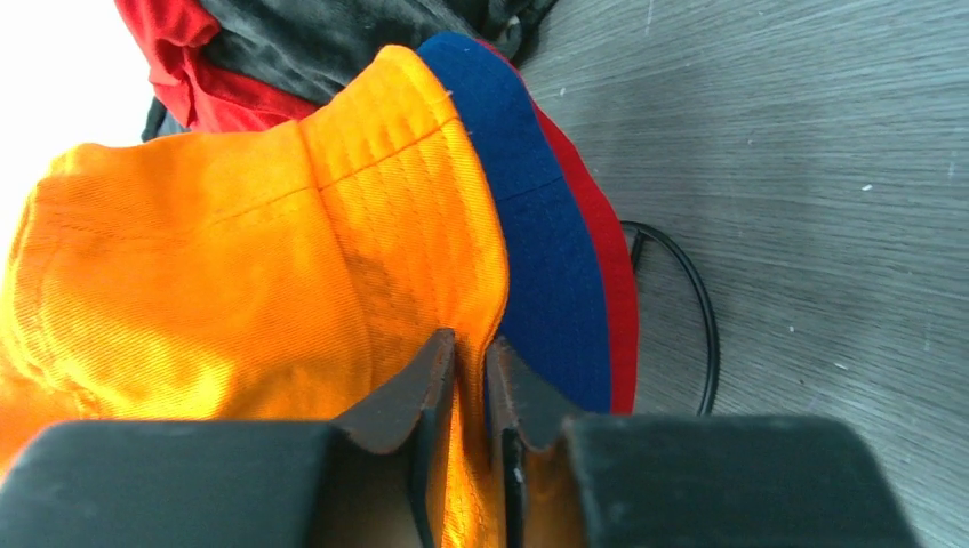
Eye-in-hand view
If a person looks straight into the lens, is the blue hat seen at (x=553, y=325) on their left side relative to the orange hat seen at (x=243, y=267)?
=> Yes
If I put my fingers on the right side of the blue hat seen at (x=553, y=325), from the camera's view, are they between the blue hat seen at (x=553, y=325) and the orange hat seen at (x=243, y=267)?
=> No
